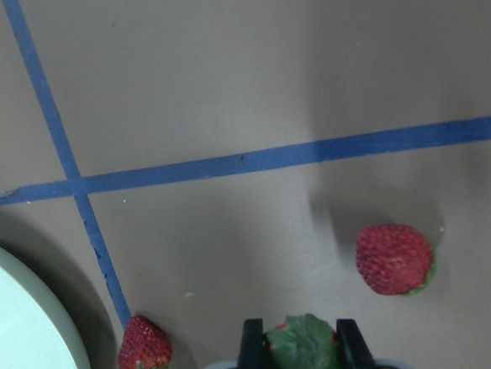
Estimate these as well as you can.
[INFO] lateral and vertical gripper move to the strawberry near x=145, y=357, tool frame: Left 83 mm, then down 34 mm.
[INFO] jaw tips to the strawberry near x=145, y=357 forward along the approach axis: 54 mm.
